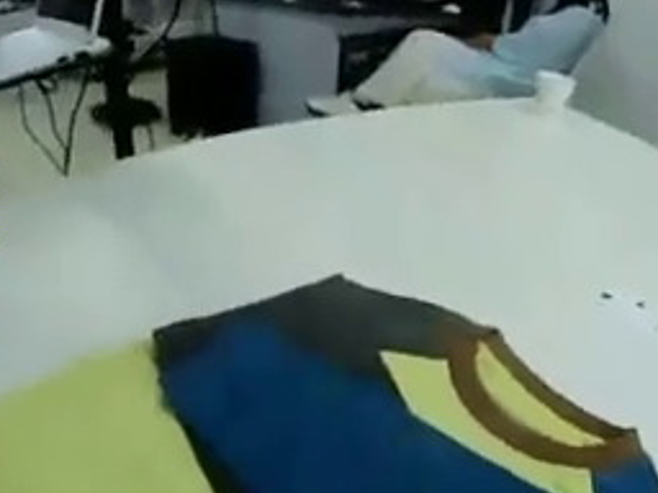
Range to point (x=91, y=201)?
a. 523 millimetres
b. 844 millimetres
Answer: a.
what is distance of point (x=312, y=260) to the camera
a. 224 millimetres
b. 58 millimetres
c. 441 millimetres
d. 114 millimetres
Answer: c.
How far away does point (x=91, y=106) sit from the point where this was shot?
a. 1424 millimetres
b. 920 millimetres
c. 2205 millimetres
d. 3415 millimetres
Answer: d.
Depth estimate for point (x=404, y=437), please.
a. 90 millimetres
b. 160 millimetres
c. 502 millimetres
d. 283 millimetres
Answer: d.
